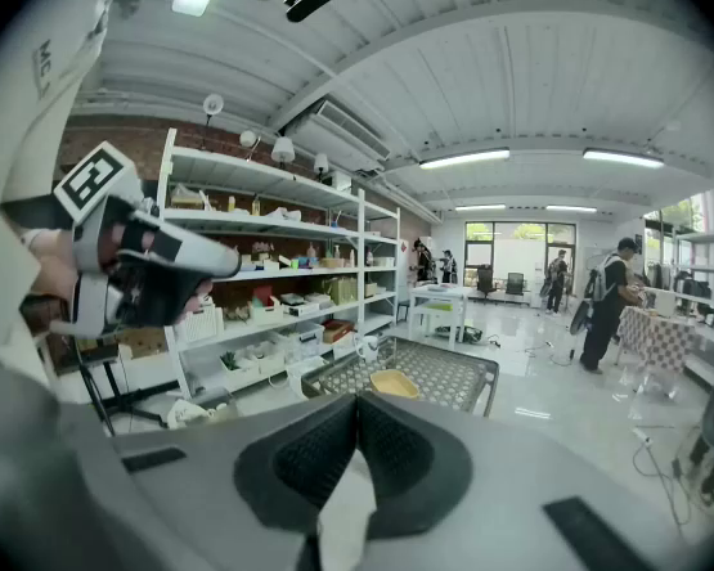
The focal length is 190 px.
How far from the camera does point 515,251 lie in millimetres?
4566

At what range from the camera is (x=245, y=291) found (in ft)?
6.228

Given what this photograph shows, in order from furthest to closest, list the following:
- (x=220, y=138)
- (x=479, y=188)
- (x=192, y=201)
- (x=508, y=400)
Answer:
(x=479, y=188)
(x=220, y=138)
(x=508, y=400)
(x=192, y=201)

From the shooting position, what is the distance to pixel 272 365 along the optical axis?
151.7 cm

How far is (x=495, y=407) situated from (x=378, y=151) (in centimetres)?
317.8

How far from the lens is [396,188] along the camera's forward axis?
3.506 m

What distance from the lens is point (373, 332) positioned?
297.1 cm

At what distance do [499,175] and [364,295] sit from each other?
11.719ft

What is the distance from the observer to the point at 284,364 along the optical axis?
1.635 m

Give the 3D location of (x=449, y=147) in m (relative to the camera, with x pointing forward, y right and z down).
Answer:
(2.469, 1.402, -2.124)

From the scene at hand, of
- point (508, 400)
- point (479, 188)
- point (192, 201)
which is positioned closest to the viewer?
point (192, 201)

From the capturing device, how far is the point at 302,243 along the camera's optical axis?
2434 mm

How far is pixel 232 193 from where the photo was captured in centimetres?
168.3

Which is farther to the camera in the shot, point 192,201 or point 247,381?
point 247,381

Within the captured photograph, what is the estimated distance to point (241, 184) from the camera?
1598 mm

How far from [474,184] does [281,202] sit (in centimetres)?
403.1

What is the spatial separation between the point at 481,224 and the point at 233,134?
19.928ft

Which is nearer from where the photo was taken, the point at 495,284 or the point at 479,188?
the point at 479,188

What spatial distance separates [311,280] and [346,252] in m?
0.940

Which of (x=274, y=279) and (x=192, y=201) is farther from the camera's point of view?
(x=274, y=279)

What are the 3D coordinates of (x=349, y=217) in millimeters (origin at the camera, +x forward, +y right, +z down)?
(3050, -123, -1092)

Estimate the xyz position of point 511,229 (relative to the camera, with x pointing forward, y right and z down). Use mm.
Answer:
(4574, 4354, -1635)

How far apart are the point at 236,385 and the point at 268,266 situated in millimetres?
985
